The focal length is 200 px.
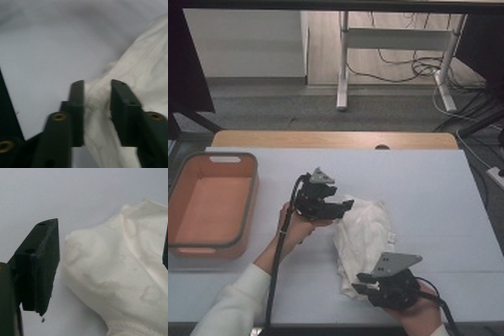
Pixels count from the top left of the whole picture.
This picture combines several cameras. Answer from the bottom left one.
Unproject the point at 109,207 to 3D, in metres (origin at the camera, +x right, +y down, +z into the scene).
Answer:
(0.032, -0.054, 0.243)

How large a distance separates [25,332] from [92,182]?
0.640 feet

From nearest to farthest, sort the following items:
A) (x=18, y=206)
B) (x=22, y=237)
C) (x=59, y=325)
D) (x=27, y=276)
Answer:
(x=27, y=276) < (x=59, y=325) < (x=22, y=237) < (x=18, y=206)

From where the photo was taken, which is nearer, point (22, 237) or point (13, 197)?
point (22, 237)

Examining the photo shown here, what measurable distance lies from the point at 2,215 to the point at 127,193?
15.4cm

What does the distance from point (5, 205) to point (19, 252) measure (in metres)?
0.174

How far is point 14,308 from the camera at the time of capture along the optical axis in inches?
2.46

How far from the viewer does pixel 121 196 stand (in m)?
0.255

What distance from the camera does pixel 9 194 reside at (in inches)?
9.54

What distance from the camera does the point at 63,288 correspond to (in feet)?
0.608

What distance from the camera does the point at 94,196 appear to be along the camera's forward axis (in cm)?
25.1

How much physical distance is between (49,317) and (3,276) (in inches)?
4.26

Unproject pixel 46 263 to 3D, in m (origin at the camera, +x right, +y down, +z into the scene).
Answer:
(-0.016, 0.005, 0.088)

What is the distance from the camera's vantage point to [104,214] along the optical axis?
0.236 meters

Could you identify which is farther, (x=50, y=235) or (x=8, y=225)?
(x=8, y=225)

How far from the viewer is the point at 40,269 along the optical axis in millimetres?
82

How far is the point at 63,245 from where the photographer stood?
0.682 ft
